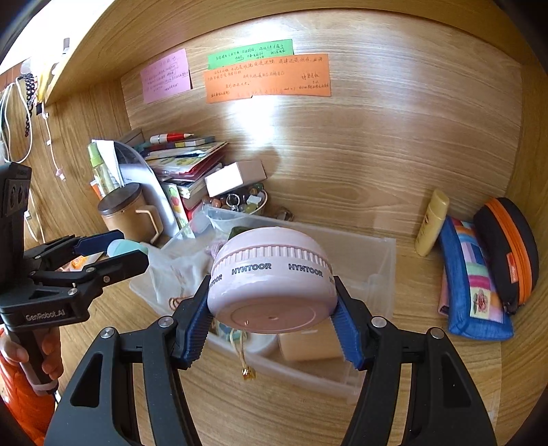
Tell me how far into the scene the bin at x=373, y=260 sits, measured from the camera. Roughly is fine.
Around 9 in.
